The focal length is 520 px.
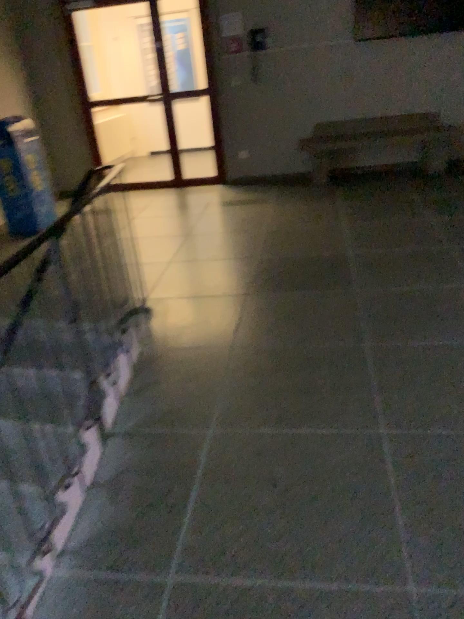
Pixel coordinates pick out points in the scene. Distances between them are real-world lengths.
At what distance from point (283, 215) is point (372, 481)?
3.47 metres

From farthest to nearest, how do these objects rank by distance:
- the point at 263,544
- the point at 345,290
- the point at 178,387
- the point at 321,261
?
the point at 321,261 > the point at 345,290 > the point at 178,387 > the point at 263,544

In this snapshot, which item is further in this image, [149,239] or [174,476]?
[149,239]

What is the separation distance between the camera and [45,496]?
281 cm

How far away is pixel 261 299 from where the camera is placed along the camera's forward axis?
10.7 feet

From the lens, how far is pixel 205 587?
150cm

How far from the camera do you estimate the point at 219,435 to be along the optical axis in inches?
83.1

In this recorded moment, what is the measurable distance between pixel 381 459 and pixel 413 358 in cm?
74

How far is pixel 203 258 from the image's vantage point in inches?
160

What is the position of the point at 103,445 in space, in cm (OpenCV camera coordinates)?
(-53, 59, 215)

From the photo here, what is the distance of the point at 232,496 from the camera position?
5.94 ft

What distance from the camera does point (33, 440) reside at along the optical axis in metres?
2.91

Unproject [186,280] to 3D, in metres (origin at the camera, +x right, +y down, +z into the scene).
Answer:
(-0.32, -0.16, 3.69)

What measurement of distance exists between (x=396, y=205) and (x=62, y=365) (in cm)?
331

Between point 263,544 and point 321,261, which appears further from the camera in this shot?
point 321,261

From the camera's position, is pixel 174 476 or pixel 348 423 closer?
pixel 174 476

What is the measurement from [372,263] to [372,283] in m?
0.33

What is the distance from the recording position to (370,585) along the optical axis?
1.45 metres

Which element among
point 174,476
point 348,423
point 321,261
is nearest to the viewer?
point 174,476

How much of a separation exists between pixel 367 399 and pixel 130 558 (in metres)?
1.15

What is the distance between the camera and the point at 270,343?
275 cm

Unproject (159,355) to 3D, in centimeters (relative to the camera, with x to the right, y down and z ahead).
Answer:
(-38, 28, 278)

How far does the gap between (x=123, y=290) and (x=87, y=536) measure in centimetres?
167
